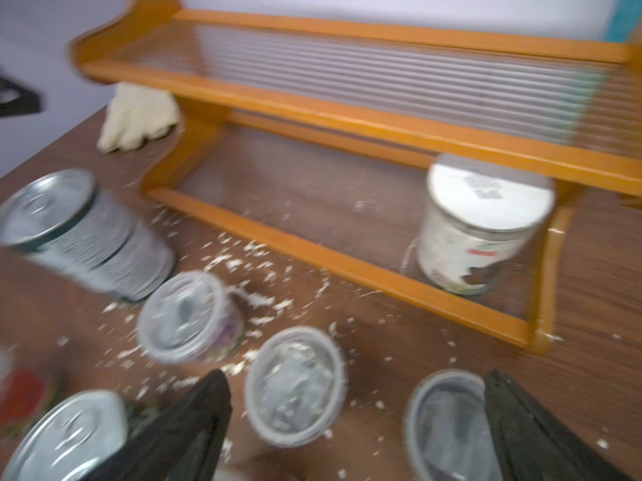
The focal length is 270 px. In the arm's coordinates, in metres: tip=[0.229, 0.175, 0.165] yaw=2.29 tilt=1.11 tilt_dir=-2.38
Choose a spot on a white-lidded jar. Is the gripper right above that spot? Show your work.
White-lidded jar: pixel (489, 204)
Spot straight below the gripper: (369, 424)
Gap right in the picture ≈ 0.088 m
Gap up in the picture ≈ 0.109 m
Picture right, in the arm's axes = (cos(yaw), sin(yaw)) = (cos(2.29), sin(2.29)) = (-0.659, 0.752)
Picture up, in the arm's axes = (-sin(yaw), cos(yaw)) = (-0.752, -0.659)
Move = gap right × picture right + gap up × picture up = 0.088 × (-0.659, 0.752) + 0.109 × (-0.752, -0.659) = (-0.140, -0.006) m
New position = tip + move = (0.229, 0.175) + (-0.140, -0.006) = (0.089, 0.169) m
Distance to move = √((-0.140)² + (-0.006)²) = 0.140 m
Lined up (within 0.02 m)? 0.140 ≥ 0.02, so no
